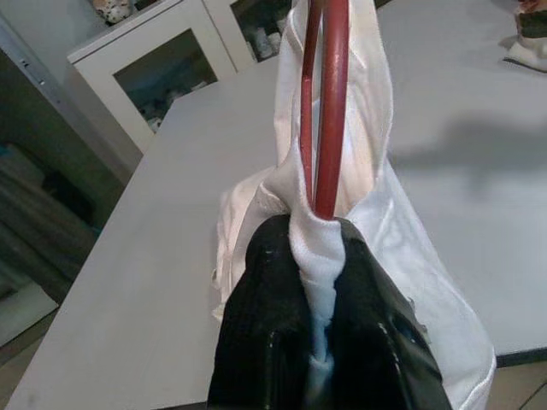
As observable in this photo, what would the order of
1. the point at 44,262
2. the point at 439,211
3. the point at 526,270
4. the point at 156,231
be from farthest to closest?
the point at 44,262
the point at 156,231
the point at 439,211
the point at 526,270

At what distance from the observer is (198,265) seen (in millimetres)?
364

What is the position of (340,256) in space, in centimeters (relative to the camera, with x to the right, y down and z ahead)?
(1.2, 0.9, 6.6)

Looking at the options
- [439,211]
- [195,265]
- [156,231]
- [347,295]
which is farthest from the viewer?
[156,231]

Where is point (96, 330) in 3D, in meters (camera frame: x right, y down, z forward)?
(-0.187, 0.128, 0.358)

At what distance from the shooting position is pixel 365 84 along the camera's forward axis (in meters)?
0.114

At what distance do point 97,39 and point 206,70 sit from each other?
283mm

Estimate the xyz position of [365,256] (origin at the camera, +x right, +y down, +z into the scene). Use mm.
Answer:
(17, 10, 67)

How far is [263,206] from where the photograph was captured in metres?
0.100

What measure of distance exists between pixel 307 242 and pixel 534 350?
0.679ft

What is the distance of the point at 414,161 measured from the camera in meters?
0.349

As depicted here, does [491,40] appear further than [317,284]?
Yes

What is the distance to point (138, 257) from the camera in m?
0.423

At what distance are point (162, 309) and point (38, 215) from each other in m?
1.007

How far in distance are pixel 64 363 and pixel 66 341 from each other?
0.096ft

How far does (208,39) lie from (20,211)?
2.576 feet

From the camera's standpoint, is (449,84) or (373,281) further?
(449,84)

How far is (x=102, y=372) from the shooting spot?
0.313m

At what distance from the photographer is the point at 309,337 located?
5.9cm

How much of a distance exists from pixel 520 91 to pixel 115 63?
2.850 ft

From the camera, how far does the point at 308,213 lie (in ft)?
0.225

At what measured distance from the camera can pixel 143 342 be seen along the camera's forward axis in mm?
318

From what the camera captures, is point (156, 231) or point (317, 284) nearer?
point (317, 284)
